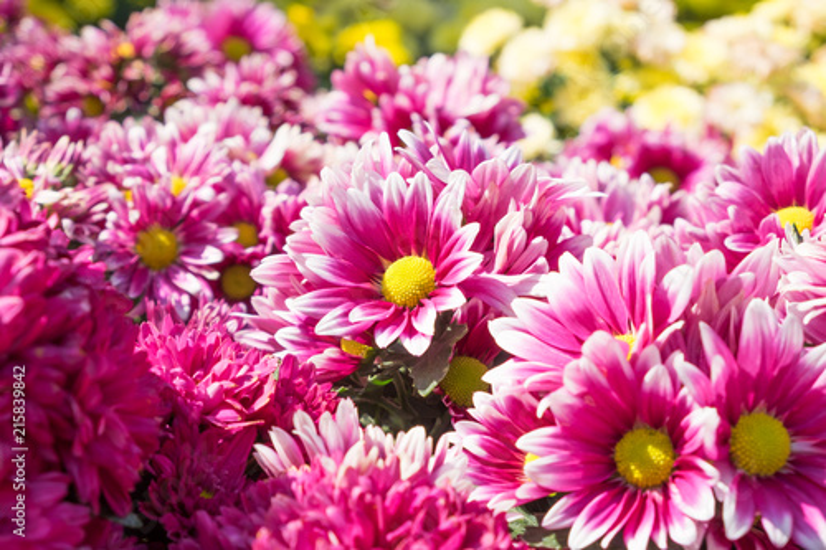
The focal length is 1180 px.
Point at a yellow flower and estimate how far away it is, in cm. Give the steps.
Pixel: (380, 37)
Opposite edges: (336, 38), (403, 42)
Size in the image = √((403 - 336)² + (42 - 38)²) = 67 px
True size ≈ 6.0 cm
Depth = focal length × true size / size in the image = 1180 × 6.0 / 67 = 105.7 cm
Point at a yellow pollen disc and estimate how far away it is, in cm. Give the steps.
Pixel: (760, 445)
Opposite edges: (747, 415), (772, 474)
Size in the image = √((772 - 747)² + (474 - 415)²) = 64 px
True size ≈ 1.5 cm
Depth = focal length × true size / size in the image = 1180 × 1.5 / 64 = 27.7 cm
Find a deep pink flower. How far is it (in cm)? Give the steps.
Pixel: (382, 256)
Opposite edges: (260, 283), (478, 228)
Size in the image = √((478 - 260)² + (283 - 228)²) = 225 px
True size ≈ 6.0 cm
Depth = focal length × true size / size in the image = 1180 × 6.0 / 225 = 31.5 cm
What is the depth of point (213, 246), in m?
0.408
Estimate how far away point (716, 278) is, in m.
0.289
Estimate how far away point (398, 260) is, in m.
0.322
